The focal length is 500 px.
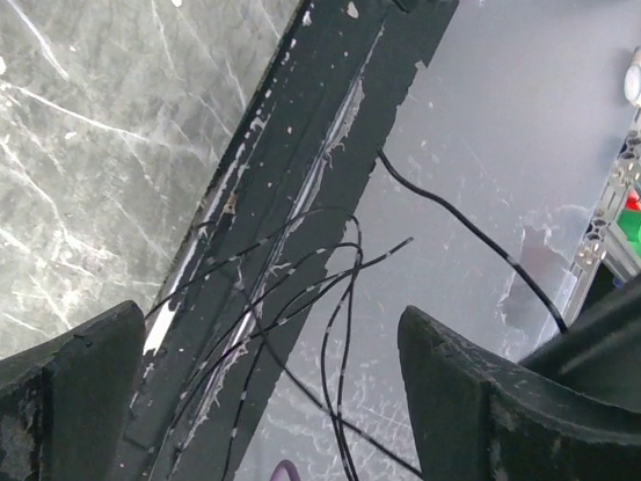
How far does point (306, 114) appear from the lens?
36.4 centimetres

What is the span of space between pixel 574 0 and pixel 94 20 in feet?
1.619

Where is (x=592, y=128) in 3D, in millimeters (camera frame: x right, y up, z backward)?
(330, 136, -628)

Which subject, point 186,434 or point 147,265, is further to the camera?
point 186,434

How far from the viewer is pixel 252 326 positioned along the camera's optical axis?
0.368 meters

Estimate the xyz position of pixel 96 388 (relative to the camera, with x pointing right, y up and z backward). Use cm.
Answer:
(-5.0, -3.3, -10.8)

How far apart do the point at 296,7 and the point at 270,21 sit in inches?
0.91

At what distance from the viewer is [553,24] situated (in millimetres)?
527

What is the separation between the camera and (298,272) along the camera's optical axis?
1.262 feet

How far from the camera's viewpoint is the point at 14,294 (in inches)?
10.56

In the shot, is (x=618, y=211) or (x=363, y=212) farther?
(x=618, y=211)

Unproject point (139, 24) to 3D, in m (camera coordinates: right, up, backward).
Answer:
(-0.104, 0.123, -0.281)

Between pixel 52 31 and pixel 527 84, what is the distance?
1.451 ft

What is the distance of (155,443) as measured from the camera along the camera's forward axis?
1.116 feet

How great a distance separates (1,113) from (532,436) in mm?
280

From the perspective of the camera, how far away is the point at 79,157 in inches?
10.85

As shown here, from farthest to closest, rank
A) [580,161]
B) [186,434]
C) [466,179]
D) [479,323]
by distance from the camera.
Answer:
[580,161] → [479,323] → [466,179] → [186,434]

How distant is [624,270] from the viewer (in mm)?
769

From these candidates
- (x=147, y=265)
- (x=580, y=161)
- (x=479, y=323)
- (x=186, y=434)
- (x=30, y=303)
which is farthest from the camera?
(x=580, y=161)

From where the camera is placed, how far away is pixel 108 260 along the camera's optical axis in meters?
0.297

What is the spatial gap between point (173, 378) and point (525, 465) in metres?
0.308

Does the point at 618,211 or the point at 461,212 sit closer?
the point at 461,212

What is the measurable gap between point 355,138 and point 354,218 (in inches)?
2.52
